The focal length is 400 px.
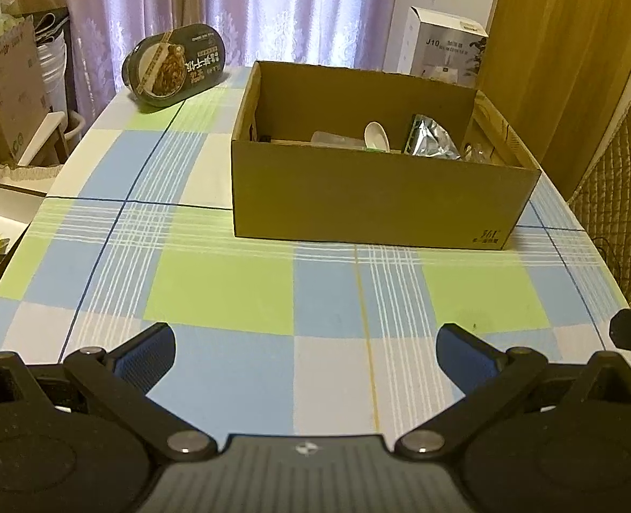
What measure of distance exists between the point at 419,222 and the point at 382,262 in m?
0.06

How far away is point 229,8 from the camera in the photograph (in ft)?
4.51

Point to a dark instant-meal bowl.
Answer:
[177, 68]

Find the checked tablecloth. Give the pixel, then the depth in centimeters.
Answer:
(218,285), 40.4 centimeters

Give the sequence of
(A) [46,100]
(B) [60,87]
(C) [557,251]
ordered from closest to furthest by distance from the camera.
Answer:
(C) [557,251], (A) [46,100], (B) [60,87]

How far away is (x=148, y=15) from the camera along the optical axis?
1308 millimetres

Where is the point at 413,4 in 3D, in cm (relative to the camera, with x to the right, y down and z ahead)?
(34.7, -86.4, 115.6)

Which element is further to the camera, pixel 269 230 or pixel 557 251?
pixel 557 251

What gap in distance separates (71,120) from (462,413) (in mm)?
1957

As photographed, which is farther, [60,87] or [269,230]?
[60,87]

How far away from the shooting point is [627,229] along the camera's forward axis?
2.621 feet

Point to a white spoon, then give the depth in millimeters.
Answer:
(377,136), 540 millimeters

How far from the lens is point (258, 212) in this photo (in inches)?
16.73

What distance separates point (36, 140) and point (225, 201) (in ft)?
3.59

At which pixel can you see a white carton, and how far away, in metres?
(448, 44), 0.622 metres

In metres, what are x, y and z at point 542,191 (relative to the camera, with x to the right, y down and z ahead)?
(0.386, -0.105, 0.598)

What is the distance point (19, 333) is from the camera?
0.32 m

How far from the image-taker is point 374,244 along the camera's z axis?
0.47 m

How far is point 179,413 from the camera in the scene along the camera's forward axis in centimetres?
30.5

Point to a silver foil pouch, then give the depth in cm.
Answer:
(432,139), 52.8 cm

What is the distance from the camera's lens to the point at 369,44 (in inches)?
59.71

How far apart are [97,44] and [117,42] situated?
0.10 meters

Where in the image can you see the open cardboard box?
[384,205]
